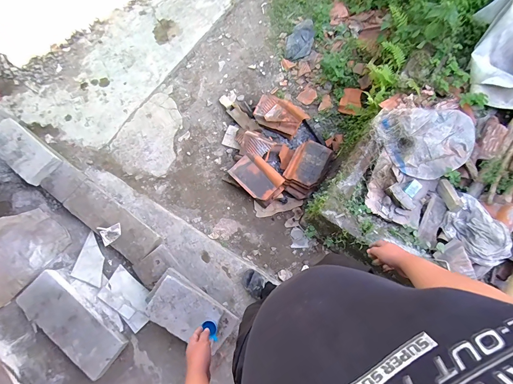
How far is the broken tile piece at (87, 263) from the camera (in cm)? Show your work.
Edges: (93, 232), (72, 277)
True size ≈ 28.3 cm
Size in pixels = √((93 − 72)² + (277 − 232)²) = 50 px
Focal length ≈ 260 px
Distance from the camera = focal length × true size / size in pixels = 260 × 28.3 / 50 = 147.2 cm
